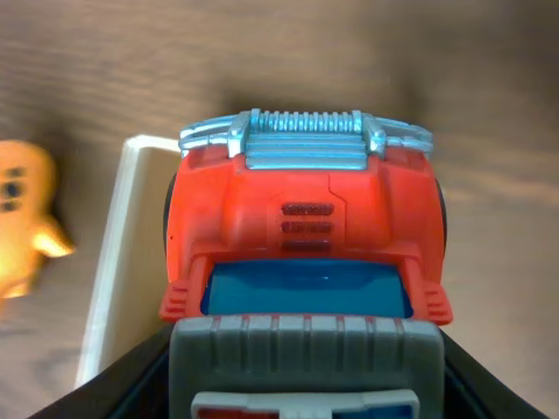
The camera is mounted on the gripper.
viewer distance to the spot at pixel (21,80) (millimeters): 378
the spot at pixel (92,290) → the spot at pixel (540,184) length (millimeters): 398
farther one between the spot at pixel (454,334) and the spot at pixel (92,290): spot at pixel (92,290)
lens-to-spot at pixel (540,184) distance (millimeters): 281
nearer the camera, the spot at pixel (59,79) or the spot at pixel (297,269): spot at pixel (297,269)
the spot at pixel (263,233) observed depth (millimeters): 77
